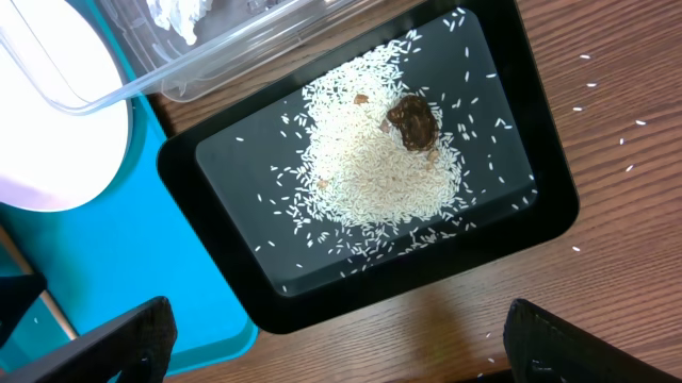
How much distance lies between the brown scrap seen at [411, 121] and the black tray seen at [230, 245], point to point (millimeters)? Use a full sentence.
The distance from the brown scrap seen at [411, 121] to the black tray seen at [230, 245] is 187 millimeters.
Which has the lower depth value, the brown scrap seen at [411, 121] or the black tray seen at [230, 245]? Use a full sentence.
From the camera's viewpoint, the closer of the brown scrap seen at [411, 121] and the black tray seen at [230, 245] is the brown scrap.
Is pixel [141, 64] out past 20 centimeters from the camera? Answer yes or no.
yes
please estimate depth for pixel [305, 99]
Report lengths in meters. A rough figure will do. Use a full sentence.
Seen from the camera, pixel [305, 99] lies at a depth of 0.27 meters.
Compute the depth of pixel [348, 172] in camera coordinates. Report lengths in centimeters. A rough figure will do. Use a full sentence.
Relative to the camera, pixel [348, 172] sits at a depth of 29 centimeters.
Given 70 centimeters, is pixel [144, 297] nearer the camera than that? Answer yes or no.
yes
